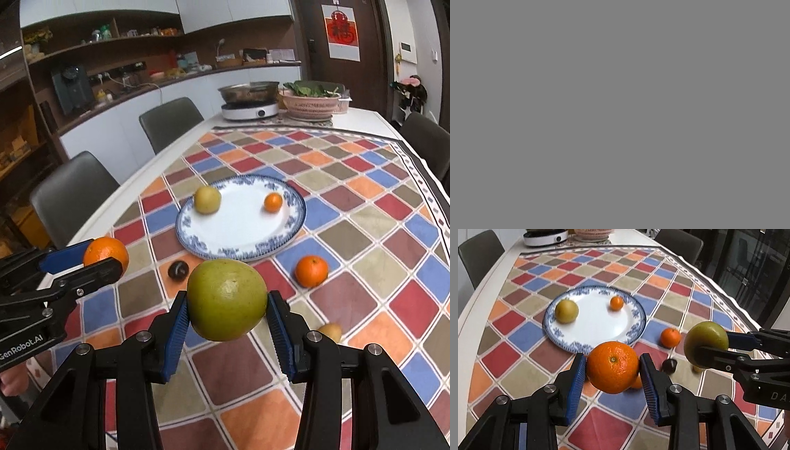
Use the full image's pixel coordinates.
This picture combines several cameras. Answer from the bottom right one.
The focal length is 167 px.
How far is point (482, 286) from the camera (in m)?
0.444
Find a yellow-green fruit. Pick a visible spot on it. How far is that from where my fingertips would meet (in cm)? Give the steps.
Where the fingertips would meet: at (612, 358), depth: about 13.1 cm
Yellow-green fruit: at (566, 311), depth: about 31.6 cm
Ahead = object depth - fingertip depth = 31.6 - 13.1 = 18.5 cm
Right of the fingertips: about -8.9 cm
Down from the fingertips: about -4.3 cm
Total distance = sqrt(ahead^2 + right^2 + down^2) = sqrt(18.5^2 + (-8.9)^2 + (-4.3)^2) = 21.0 cm
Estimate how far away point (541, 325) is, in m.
0.331
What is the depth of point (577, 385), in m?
0.090
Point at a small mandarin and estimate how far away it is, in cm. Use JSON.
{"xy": [616, 303], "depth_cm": 36.9}
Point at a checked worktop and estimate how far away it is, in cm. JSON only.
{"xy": [527, 375], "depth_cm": 24.2}
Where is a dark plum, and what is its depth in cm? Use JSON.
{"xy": [669, 365], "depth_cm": 25.5}
